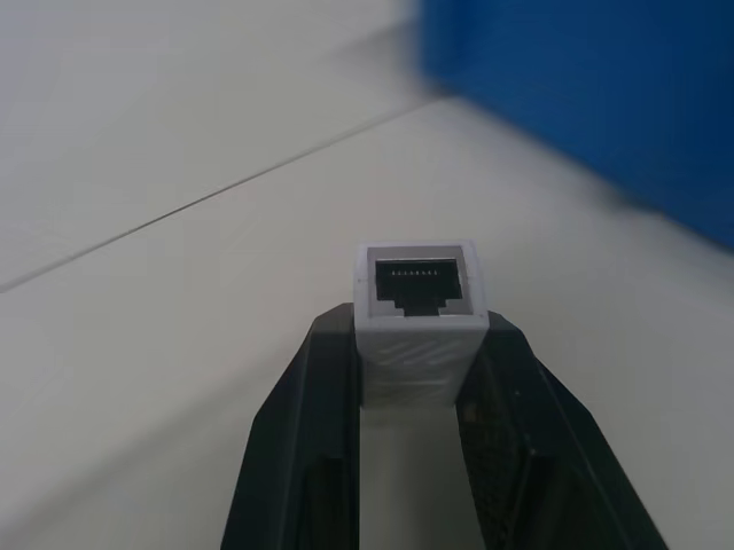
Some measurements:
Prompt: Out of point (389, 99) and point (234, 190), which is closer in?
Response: point (234, 190)

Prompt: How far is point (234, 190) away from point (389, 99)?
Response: 0.077 metres

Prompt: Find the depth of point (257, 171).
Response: 0.165 metres

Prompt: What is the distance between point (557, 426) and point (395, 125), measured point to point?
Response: 0.142 metres

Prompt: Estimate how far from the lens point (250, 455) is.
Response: 0.060 metres

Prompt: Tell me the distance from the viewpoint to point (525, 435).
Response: 0.060 metres

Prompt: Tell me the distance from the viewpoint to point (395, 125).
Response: 0.179 metres

